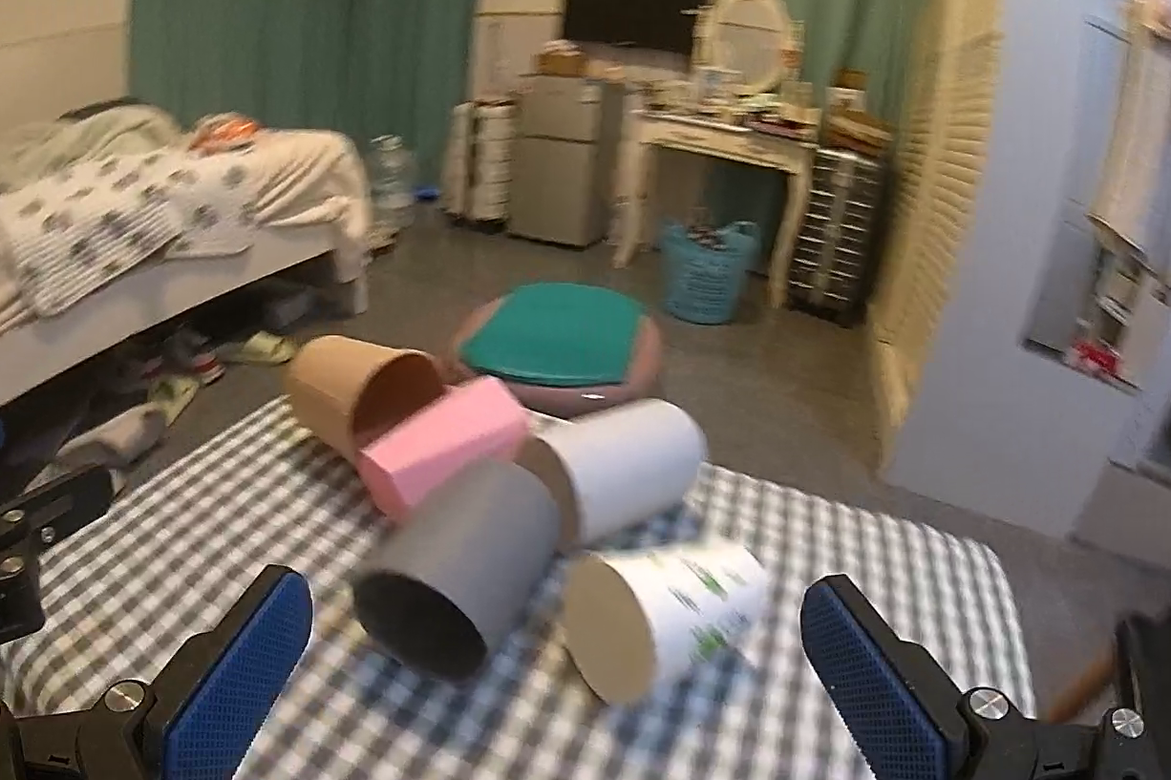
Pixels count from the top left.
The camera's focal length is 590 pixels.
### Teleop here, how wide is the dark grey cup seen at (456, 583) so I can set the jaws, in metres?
0.065 m

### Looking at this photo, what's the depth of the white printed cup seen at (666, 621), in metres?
0.216 m

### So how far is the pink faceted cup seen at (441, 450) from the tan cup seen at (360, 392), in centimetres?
7.6 cm

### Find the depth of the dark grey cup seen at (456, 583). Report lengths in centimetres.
22.0 cm

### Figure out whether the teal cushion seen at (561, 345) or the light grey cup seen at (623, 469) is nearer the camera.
the light grey cup

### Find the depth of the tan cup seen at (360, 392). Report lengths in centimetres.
35.8 cm

